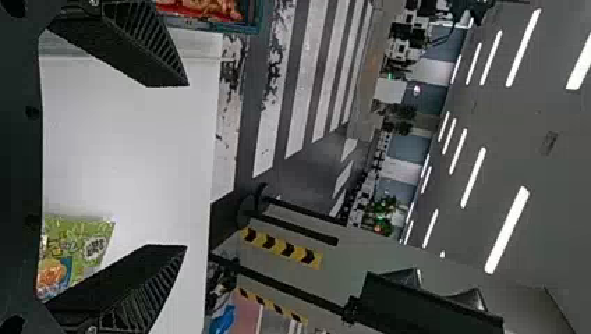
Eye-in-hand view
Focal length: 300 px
Q: farther from camera: the green bag at (77, 247) or the spot at (569, 137)?
A: spot at (569, 137)
Q: What's the distance to the spot at (492, 41) from the camera position (m)? Roughly is fine. Just the number.
A: 7.6
Q: The spot at (534, 124) — depth (m)? Roughly is fine. Just the number.
A: 3.9
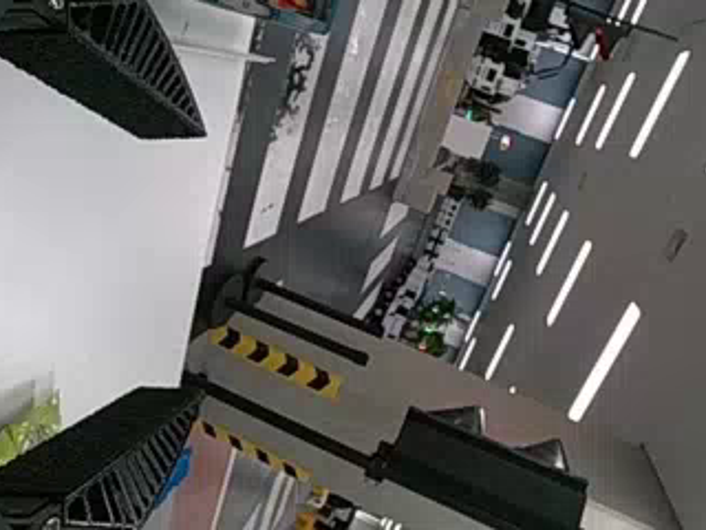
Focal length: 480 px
Q: farther from camera: the white table at (95, 241) or the spot at (607, 442)?
A: spot at (607, 442)
Q: What's the distance to the green snack bag at (25, 433) from the camera position (m)? Roughly is fine. Just the number.
A: 0.5
Q: The spot at (616, 208) — depth (m)? Roughly is fine. Just the number.
A: 5.5
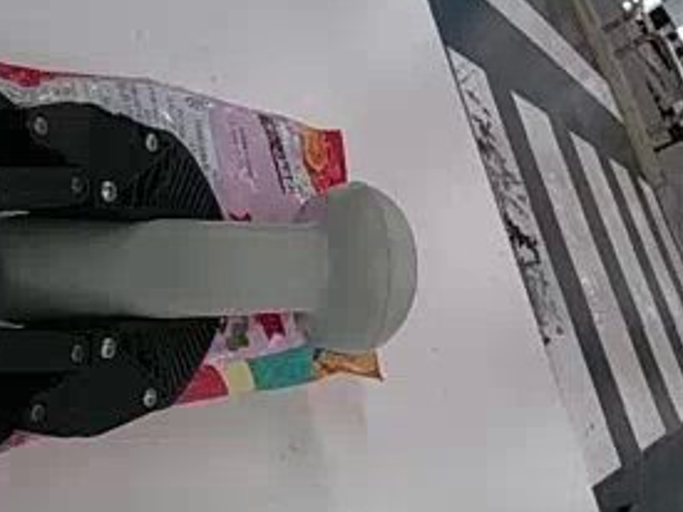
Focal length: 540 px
Q: farther from camera: the spot at (525, 31) or the spot at (550, 252)?
A: spot at (525, 31)
Q: What's the distance to the spot at (651, 301) from the camera position (m)? Roughly is fine. Just the number.
A: 3.9
Q: The spot at (679, 31) — depth (m)? Roughly is fine. Just the number.
A: 12.0
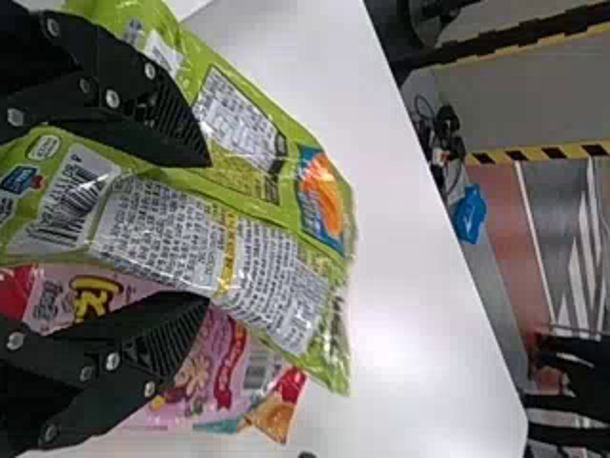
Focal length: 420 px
Q: farther from camera: the spot at (536, 298) or the spot at (546, 33)?
A: spot at (536, 298)
Q: What's the distance to the spot at (370, 69) from the camera position (m)? Roughly is fine. Just the number.
A: 0.5
Q: The spot at (492, 229) — depth (m)? Roughly is fine. Just the number.
A: 2.8
